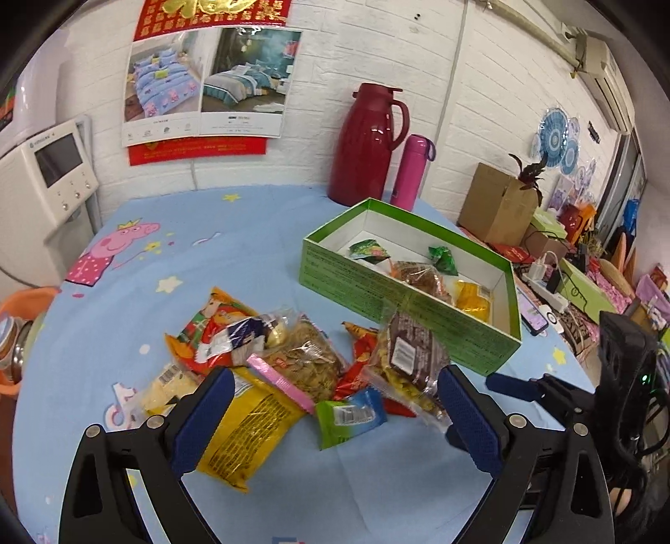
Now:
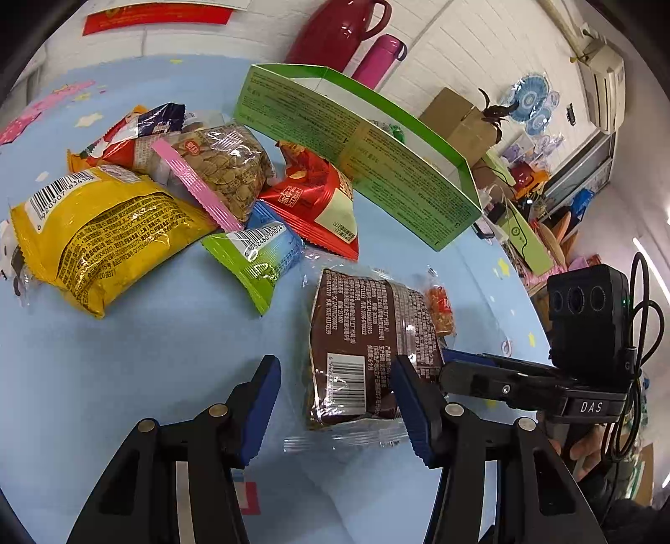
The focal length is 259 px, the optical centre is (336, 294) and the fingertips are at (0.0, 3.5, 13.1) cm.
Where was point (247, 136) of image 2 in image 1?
[321, 348]
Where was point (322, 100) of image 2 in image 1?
[372, 273]
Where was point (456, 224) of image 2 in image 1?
[500, 356]
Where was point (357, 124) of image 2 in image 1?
[405, 292]
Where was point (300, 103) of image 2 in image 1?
[354, 275]
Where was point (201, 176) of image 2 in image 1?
[292, 382]
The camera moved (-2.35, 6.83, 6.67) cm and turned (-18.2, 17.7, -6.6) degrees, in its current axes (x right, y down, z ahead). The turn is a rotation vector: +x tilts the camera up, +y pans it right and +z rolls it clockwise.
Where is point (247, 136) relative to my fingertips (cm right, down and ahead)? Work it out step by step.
Match in image 1: (321, 348)
Lens distortion: too large to triangulate
Estimated depth ≈ 12.8 cm
Right of the camera ≈ -5.4 cm
Down from the camera ≈ -9.5 cm
From the fingertips = (right, down, depth) − fingertips = (-5.4, -9.5, 12.8) − (0.0, 3.5, 13.1) = (-5.4, -13.0, -0.3) cm
Between the fingers? no
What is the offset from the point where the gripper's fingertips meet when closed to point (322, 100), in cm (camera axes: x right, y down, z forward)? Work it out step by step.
Match in image 1: (372, 273)
Lens distortion: too large to triangulate
Estimated depth ≈ 18.4 cm
Right of the camera ≈ -1.2 cm
Down from the camera ≈ -17.4 cm
From the fingertips = (right, down, depth) − fingertips = (-1.2, -17.4, 18.4) − (0.0, 3.5, 13.1) = (-1.2, -20.9, 5.3) cm
Between the fingers? no
